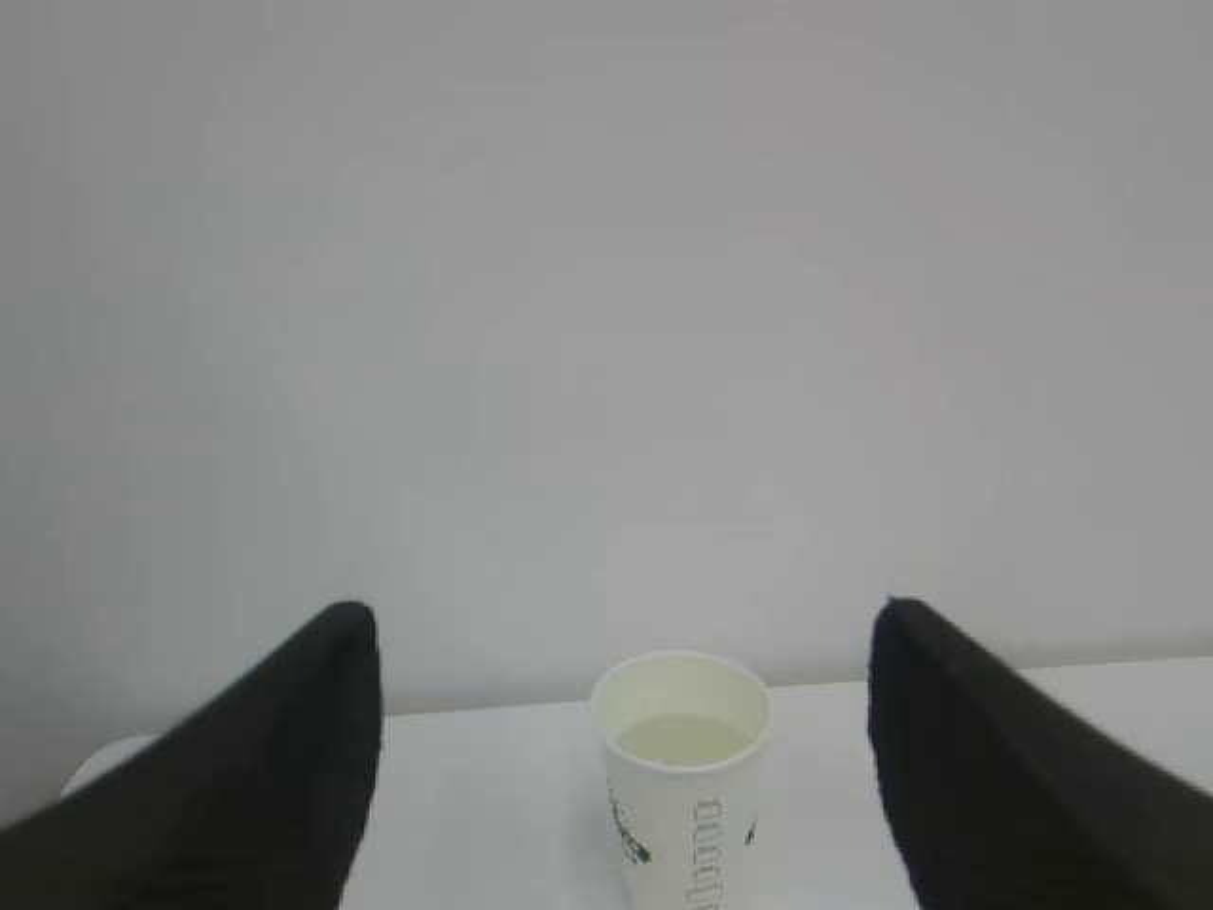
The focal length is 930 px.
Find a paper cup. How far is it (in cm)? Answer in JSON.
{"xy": [683, 780], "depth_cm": 38.4}
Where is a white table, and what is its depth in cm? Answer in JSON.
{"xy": [495, 797], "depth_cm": 54.5}
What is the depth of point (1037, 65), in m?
0.504
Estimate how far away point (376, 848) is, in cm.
51.3
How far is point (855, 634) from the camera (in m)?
0.648
